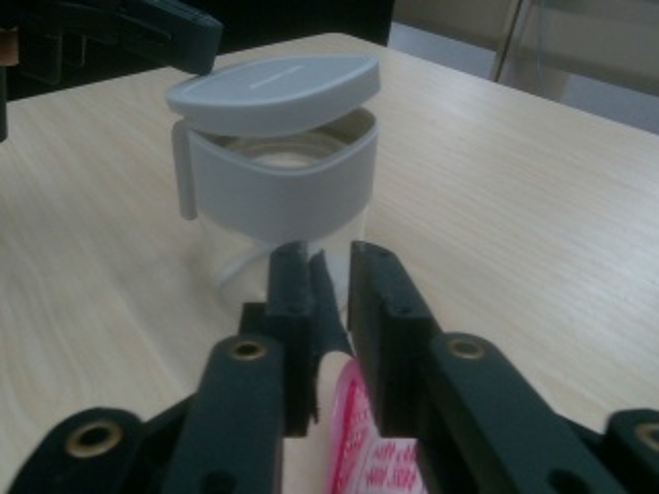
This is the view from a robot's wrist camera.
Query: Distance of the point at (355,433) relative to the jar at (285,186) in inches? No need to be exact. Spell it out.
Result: Four inches.
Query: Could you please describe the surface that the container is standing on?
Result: It is standing on a light wood-grain tabletop.
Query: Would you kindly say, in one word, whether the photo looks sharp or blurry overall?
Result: Blurry
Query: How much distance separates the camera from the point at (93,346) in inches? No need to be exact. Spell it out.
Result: Nine inches.
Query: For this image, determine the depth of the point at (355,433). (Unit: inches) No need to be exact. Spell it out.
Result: Seven inches.
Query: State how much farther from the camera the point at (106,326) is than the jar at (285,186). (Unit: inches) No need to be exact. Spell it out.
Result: Two inches.
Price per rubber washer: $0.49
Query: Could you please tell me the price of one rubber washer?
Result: One rubber washer costs $0.49.
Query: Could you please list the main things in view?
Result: Lidded container, black grippers, pink-and-white item, table
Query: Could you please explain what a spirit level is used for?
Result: A spirit level is used to check whether a surface is perfectly horizontal or vertical.
